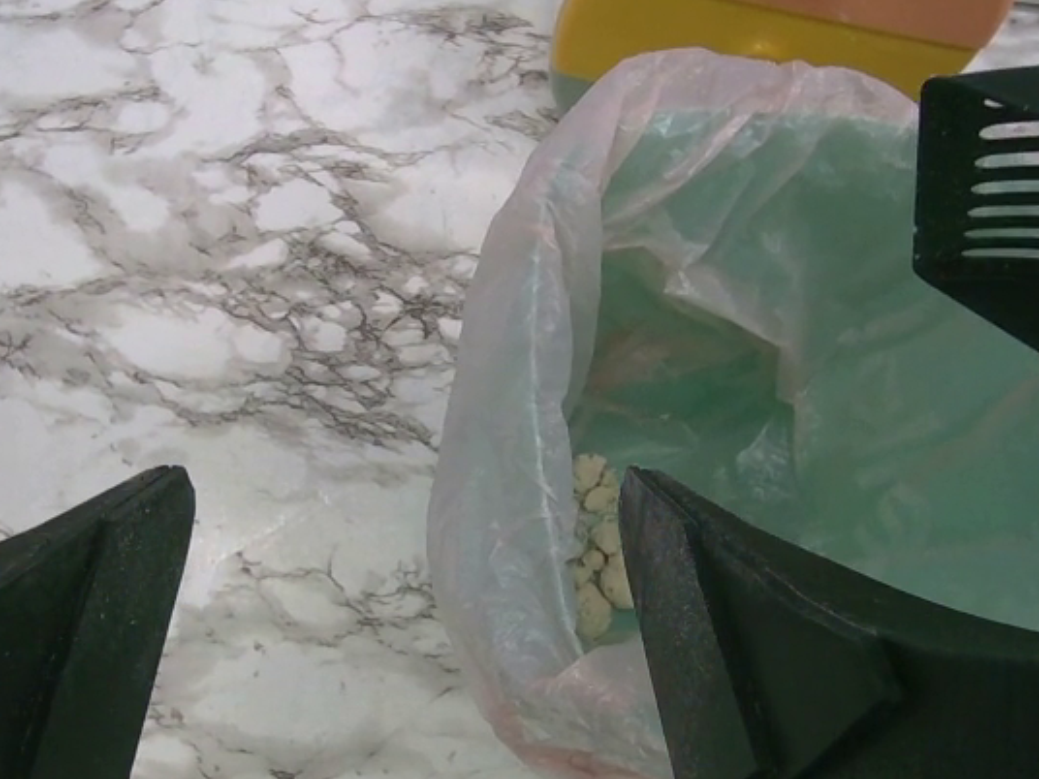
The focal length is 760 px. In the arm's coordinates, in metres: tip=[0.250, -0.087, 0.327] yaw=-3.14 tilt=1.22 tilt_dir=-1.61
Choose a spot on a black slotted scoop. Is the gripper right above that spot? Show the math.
Black slotted scoop: at (985, 123)
Where the gripper would land: (356, 602)
Gap right in the image ≈ 0.150 m
Gap up in the image ≈ 0.100 m
Image right, in the arm's axes = (cos(yaw), sin(yaw)) = (cos(-3.14), sin(-3.14)) = (-1.000, -0.002)
Image up, in the arm's axes = (-sin(yaw), cos(yaw)) = (0.002, -1.000)
Move = gap right · image right + gap up · image up = 0.150 · (-1.000, -0.002) + 0.100 · (0.002, -1.000) = (-0.150, -0.100) m
New position = tip + move = (0.250, -0.087) + (-0.150, -0.100) = (0.100, -0.187) m
Distance to move = √((-0.150)² + (-0.100)²) = 0.180 m
Lined up (within 0.02 m)? 0.180 ≥ 0.02, so no
